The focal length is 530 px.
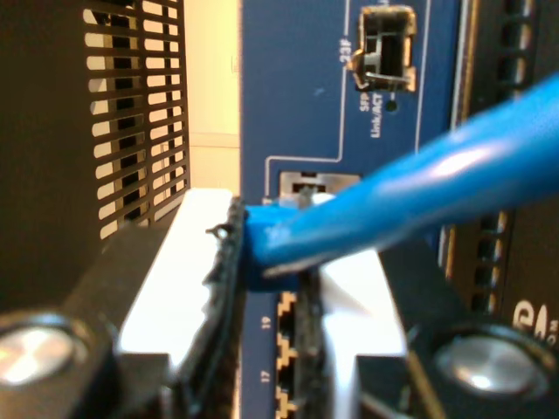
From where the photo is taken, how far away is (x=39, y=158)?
0.957 feet

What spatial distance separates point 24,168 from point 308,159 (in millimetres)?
218

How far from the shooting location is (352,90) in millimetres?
109

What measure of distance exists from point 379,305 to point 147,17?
40.0 cm

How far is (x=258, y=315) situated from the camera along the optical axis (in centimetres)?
12.6

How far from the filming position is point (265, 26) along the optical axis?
10.8 cm

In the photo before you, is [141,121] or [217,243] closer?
[217,243]

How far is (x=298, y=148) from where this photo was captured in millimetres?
114

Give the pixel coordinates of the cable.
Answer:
(393,205)

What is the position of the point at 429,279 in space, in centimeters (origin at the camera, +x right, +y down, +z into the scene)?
(2.2, 1.1, 8.1)

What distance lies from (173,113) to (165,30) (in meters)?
0.07

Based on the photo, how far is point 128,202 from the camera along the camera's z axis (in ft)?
1.32

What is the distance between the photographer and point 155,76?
44.3 centimetres

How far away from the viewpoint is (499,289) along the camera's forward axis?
10.4 cm

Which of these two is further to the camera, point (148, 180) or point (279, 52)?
point (148, 180)

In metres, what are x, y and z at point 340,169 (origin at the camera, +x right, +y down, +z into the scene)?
(0.012, -0.008, 0.114)

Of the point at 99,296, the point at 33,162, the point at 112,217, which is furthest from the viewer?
the point at 112,217

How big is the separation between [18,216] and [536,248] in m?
0.26
